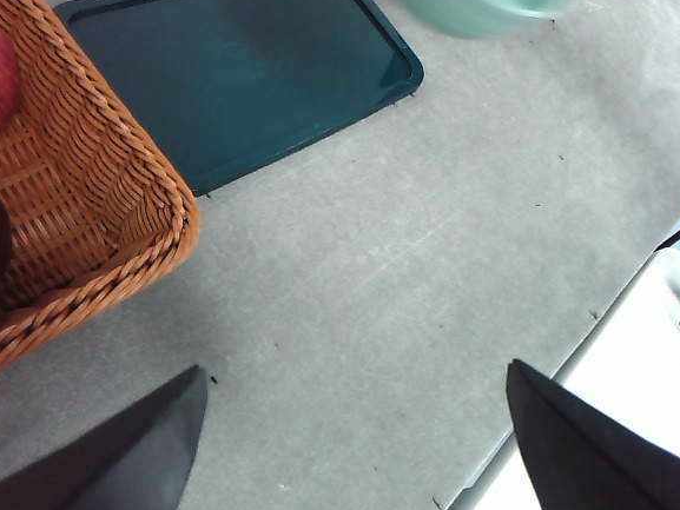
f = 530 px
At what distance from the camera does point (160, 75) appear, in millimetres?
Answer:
That's 380 millimetres.
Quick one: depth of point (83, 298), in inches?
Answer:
The camera is 10 inches from point (83, 298).
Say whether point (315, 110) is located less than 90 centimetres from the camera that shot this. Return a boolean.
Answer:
true
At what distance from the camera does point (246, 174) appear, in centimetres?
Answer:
Approximately 38 centimetres.
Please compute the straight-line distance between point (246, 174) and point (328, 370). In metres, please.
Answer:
Just about 0.15 metres.
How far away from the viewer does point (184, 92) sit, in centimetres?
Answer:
The camera is 38 centimetres from point (184, 92).
